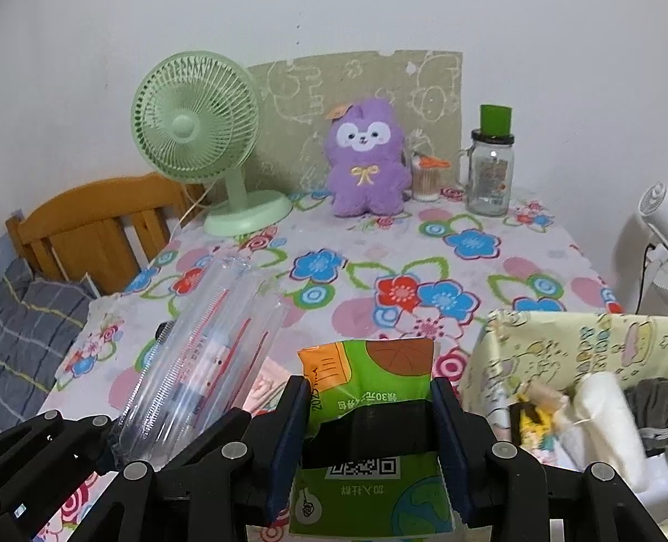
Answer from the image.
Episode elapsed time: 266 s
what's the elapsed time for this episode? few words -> 266 seconds
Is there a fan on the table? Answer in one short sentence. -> Yes, there's a fan standing on the table.
Does the gap between the lens and the green packet @ column 371, row 419 exceed 20 centimetres? (Y/N) -> N.
what is distance of the surface at column 564, row 207 to the camera -> 61.6 centimetres.
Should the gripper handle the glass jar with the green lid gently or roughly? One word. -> Gently
Could you figure out which of the white roll @ column 611, row 422 and the surface at column 345, row 370 is farther away? -> The white roll @ column 611, row 422.
Depth estimate for the surface at column 250, row 317, please. -> 13.6 centimetres.
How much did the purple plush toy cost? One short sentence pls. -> I can't tell its price from the photo.
